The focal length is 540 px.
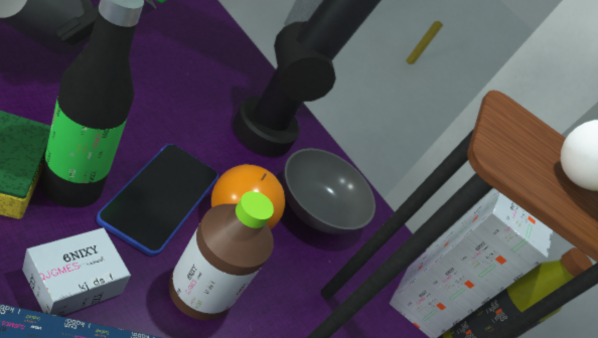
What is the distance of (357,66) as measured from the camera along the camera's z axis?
2650mm

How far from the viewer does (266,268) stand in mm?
604

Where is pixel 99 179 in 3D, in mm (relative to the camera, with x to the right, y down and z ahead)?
(-196, 11, 530)

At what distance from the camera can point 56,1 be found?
21.99 inches

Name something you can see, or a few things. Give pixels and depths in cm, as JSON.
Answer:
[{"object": "cup", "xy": [30, 2], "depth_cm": 52.6}, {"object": "box", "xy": [471, 264], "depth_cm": 57.1}]

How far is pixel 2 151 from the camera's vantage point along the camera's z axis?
506 millimetres

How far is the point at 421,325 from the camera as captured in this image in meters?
0.643

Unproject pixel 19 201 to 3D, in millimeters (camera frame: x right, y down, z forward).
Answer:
(-253, 30, 491)

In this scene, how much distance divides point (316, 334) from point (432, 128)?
2217 mm

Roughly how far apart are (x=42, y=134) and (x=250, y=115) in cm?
26.2

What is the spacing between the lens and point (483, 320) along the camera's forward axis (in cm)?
60.6

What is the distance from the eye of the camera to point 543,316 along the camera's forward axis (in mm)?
509

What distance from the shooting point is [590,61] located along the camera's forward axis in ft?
4.209
